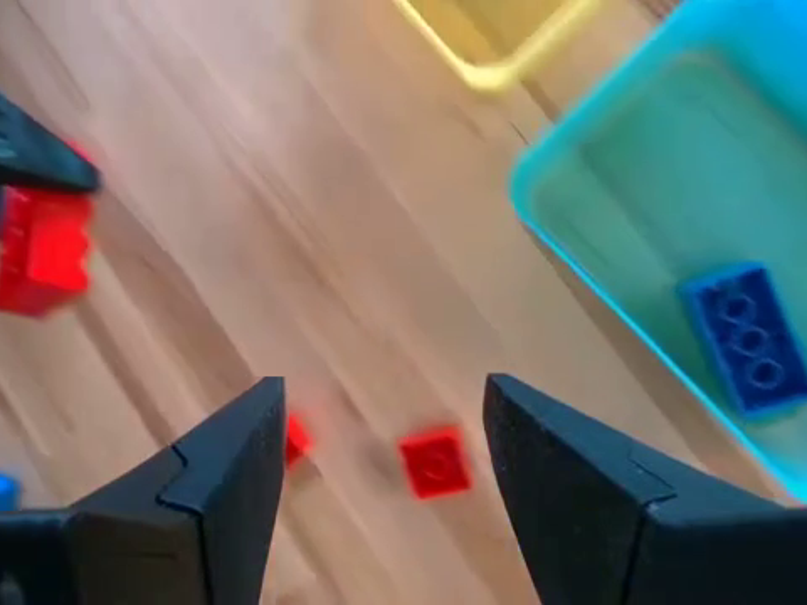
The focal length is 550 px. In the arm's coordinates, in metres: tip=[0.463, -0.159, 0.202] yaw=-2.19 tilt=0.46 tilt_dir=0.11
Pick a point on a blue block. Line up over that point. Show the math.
Blue block: at (752, 336)
Where the gripper would land: (475, 331)
Error right in the picture ≈ 0.127 m
Error up in the picture ≈ 0.003 m
Picture right, in the arm's axes = (cos(yaw), sin(yaw)) = (cos(-2.19), sin(-2.19)) = (-0.580, -0.814)
Picture up, in the arm's axes = (-sin(yaw), cos(yaw)) = (0.814, -0.580)
Move = error right · picture right + error up · picture up = 0.127 · (-0.580, -0.814) + 0.003 · (0.814, -0.580) = (-0.071, -0.105) m
Target = tip + move = (0.463, -0.159) + (-0.071, -0.105) = (0.392, -0.264) m
Distance to move = √((-0.071)² + (-0.105)²) = 0.127 m
Lined up to begin with (within 0.02 m)? 0.127 ≥ 0.02, so no
